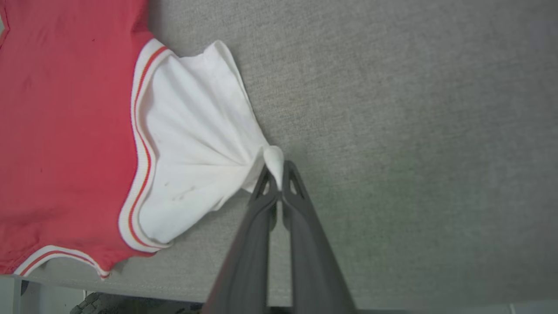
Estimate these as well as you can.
- How far apart are point x=234, y=220 and point x=513, y=63 in real space, point to point?
- About 7.4 in.
- Please estimate how far point x=359, y=182 lies from point x=82, y=91.
- About 9.5 in.
- Determine whether point x=359, y=12 or point x=82, y=91 is closer to the camera.
- Point x=359, y=12.
- Depth check: which is nearer the camera, point x=466, y=60 or point x=234, y=220?
- Point x=466, y=60.
